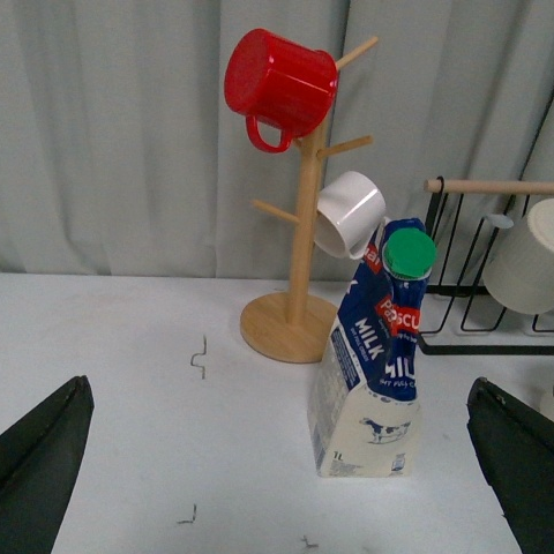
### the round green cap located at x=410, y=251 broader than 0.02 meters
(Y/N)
Y

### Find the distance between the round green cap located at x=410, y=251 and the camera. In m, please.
0.280

